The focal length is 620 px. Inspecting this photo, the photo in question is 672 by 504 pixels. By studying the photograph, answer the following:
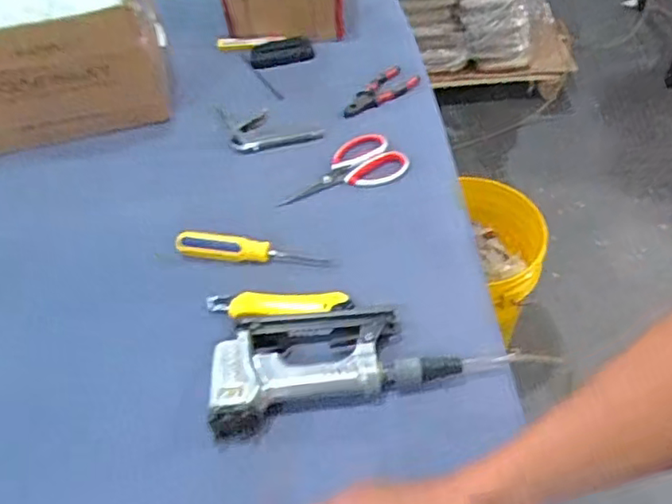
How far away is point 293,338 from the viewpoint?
67.8cm

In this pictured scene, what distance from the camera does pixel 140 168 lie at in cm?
90.4

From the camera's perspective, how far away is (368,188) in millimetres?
854

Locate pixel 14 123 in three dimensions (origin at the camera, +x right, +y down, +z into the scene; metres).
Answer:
(-0.463, -0.186, 0.919)

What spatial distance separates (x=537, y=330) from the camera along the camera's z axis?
176.1 cm

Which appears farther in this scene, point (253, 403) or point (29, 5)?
point (29, 5)

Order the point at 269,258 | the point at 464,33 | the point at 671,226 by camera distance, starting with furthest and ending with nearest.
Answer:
the point at 464,33 → the point at 671,226 → the point at 269,258

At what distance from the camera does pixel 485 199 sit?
1.394 m

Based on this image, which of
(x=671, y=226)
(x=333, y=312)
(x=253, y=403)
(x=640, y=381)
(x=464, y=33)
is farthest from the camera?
(x=464, y=33)

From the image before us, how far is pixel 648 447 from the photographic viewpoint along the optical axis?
14.93 inches

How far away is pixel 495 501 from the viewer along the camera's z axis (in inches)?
15.80

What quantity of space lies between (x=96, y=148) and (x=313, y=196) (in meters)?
0.338

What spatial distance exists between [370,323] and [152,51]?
1.963 feet

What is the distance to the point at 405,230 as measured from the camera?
2.733ft

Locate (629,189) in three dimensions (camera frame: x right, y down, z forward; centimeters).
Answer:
(91.2, -19.4, 186.5)

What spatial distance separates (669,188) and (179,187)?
158.2cm

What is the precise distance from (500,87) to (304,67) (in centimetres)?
121.6

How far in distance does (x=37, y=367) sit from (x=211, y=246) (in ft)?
0.796

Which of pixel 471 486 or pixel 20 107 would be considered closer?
pixel 471 486

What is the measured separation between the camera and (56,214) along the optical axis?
849 mm

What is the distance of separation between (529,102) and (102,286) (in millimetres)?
1774

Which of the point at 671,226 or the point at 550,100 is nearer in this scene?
the point at 671,226

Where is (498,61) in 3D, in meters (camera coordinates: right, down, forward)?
(0.550, -0.645, 2.059)
